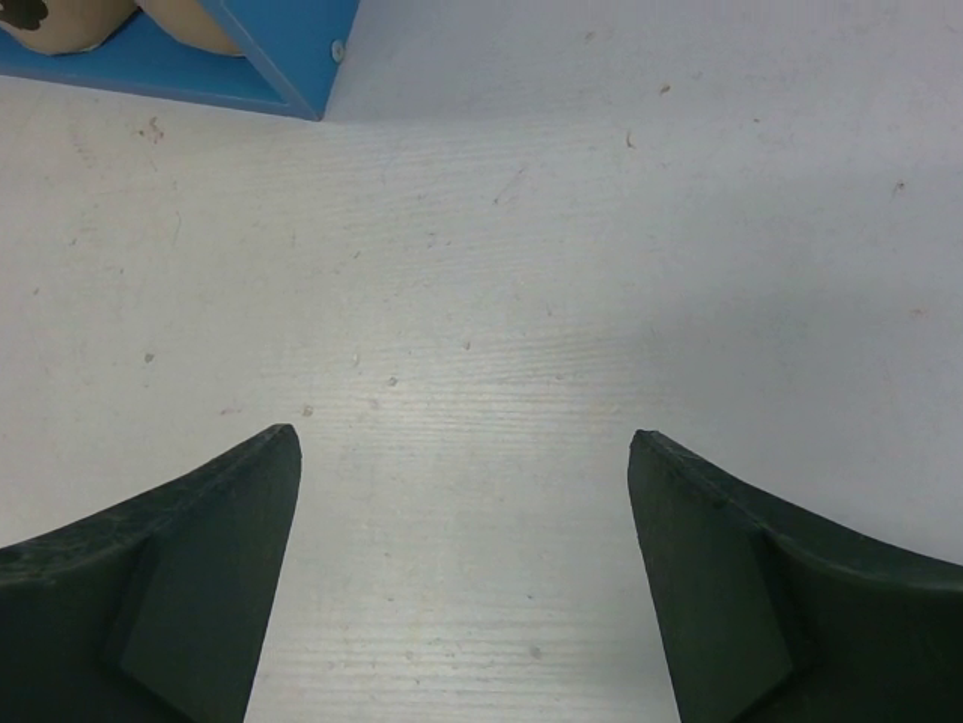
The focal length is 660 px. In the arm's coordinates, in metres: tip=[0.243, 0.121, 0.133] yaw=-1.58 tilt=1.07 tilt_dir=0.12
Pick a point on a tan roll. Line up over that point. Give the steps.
Tan roll: at (199, 33)
Going straight down, the gripper lands at: (538, 458)
Gap right in the picture: about -0.160 m
Gap up in the picture: about 0.205 m
Picture right, in the arm's axes = (cos(yaw), sin(yaw)) = (cos(-1.58), sin(-1.58)) = (-0.009, -1.000)
Picture up, in the arm's axes = (-sin(yaw), cos(yaw)) = (1.000, -0.009)
Move = gap right * picture right + gap up * picture up = -0.160 * (-0.009, -1.000) + 0.205 * (1.000, -0.009) = (0.206, 0.158) m
New position = tip + move = (0.243, 0.121) + (0.206, 0.158) = (0.449, 0.279) m
Length of the move = sqrt(0.206^2 + 0.158^2) = 0.260 m
Lined up before moving (within 0.02 m)? 0.260 >= 0.02, so no
